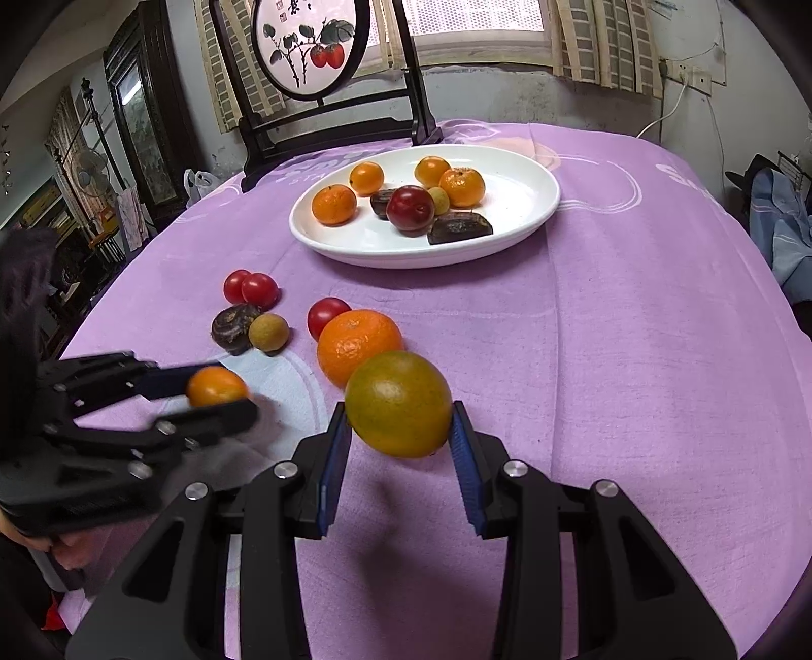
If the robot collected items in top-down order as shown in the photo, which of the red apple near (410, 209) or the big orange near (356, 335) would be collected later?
the big orange
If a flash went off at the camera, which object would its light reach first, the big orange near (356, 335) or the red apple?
the big orange
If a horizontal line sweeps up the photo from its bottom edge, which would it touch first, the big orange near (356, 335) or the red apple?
the big orange
